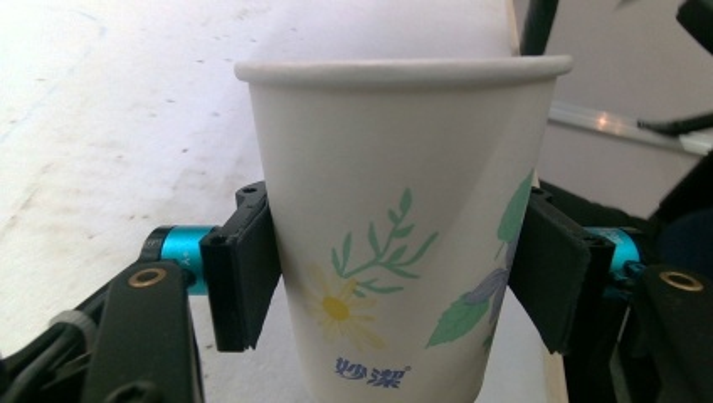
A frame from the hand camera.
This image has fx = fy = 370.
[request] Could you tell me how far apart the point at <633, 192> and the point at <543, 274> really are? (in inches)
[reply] About 46.6 inches apart.
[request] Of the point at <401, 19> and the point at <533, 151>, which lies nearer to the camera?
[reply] The point at <533, 151> is nearer.
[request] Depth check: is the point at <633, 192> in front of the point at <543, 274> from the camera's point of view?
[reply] no
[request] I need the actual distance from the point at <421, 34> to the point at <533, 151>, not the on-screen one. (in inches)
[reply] About 10.0 inches apart.
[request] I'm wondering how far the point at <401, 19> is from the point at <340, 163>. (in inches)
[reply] Approximately 11.1 inches.
